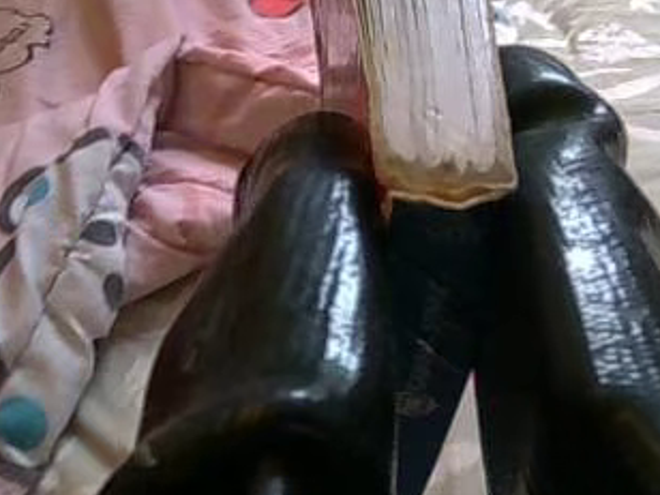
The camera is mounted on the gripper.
Checking the point at (x=466, y=215) against the point at (x=146, y=127), the one with less depth is the point at (x=466, y=215).
The estimated depth of the point at (x=266, y=151) from the camera is 0.08 m.
From the lens, the point at (x=560, y=204) is about 0.07 m away.
